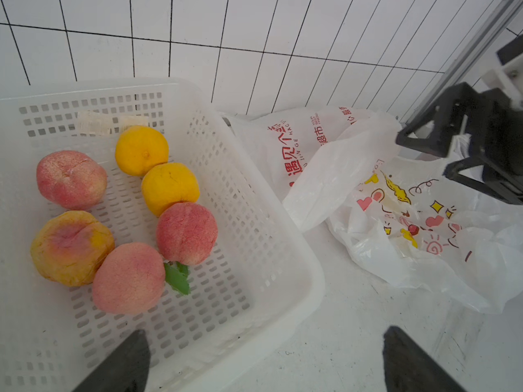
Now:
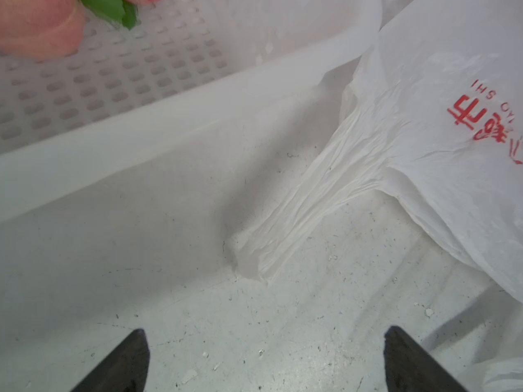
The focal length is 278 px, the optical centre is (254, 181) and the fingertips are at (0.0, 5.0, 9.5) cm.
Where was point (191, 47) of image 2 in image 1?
[219, 283]
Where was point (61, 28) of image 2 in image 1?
[154, 299]
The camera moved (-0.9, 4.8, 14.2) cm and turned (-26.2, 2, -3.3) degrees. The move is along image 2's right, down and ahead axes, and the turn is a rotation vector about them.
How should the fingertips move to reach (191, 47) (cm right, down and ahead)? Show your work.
Same point in image 1: (219, 283)
Lens distortion: small, but non-square pixels can throw off triangulation
Depth ≈ 21.3 cm
Right of the camera ≈ -4.9 cm
Down from the camera ≈ -9.7 cm
From the fingertips = (right, down, depth) - fingertips = (-4.9, -9.7, 21.3) - (0.0, 5.0, 9.5) = (-4.9, -14.7, 11.8) cm
Between the fingers? no
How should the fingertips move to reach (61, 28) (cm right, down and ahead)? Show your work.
Same point in image 1: (154, 299)
Lens distortion: small, but non-square pixels can throw off triangulation
Depth ≈ 14.4 cm
Right of the camera ≈ -10.1 cm
Down from the camera ≈ -7.4 cm
From the fingertips = (right, down, depth) - fingertips = (-10.1, -7.4, 14.4) - (0.0, 5.0, 9.5) = (-10.1, -12.4, 4.9) cm
Between the fingers? no
